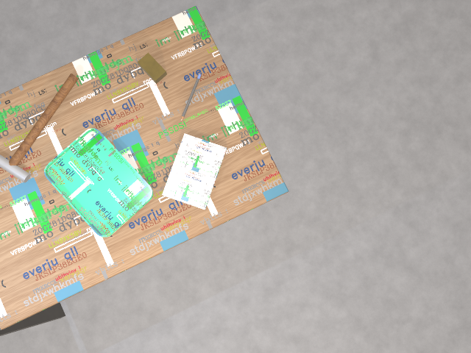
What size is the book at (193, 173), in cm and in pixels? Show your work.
Real size ~ 17.4 cm
Endpoints: (183, 202), (205, 140)
Apparent size = sqrt((205 - 183)**2 + (202 - 140)**2) = 66 px
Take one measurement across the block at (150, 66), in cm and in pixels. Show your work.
Real size ~ 7.9 cm
Endpoints: (142, 57), (162, 78)
Apparent size = sqrt((162 - 142)**2 + (78 - 57)**2) = 29 px
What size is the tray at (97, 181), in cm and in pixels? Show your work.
Real size ~ 26.0 cm
Endpoints: (67, 147), (130, 218)
Apparent size = sqrt((130 - 67)**2 + (218 - 147)**2) = 95 px
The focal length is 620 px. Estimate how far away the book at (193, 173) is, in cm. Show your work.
Distance = focal length * real size / apparent size = 620 * 17.4 / 66 = 163.5 cm
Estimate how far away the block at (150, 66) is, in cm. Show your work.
Distance = focal length * real size / apparent size = 620 * 7.9 / 29 = 168.9 cm
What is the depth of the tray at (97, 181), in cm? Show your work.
Distance = focal length * real size / apparent size = 620 * 26.0 / 95 = 169.7 cm
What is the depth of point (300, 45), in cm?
242.8
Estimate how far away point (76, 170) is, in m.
1.67
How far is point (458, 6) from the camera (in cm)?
245.6
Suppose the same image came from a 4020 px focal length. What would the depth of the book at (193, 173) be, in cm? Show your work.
Distance = focal length * real size / apparent size = 4020 * 17.4 / 66 = 1059.8 cm
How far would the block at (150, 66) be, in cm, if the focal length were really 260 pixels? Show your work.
Distance = focal length * real size / apparent size = 260 * 7.9 / 29 = 70.8 cm
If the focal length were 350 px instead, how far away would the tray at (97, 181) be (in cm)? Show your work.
Distance = focal length * real size / apparent size = 350 * 26.0 / 95 = 95.8 cm
